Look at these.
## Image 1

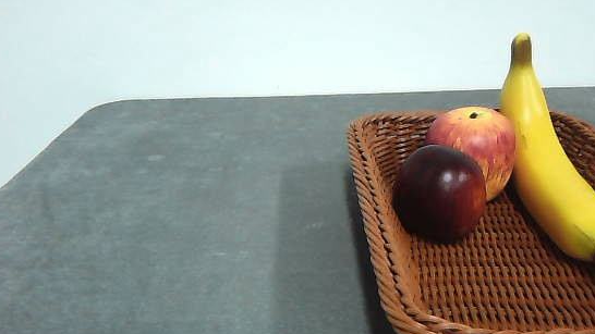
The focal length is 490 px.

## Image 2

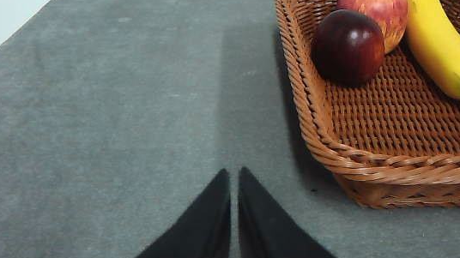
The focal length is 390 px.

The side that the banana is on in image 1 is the right.
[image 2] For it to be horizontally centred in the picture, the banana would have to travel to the left.
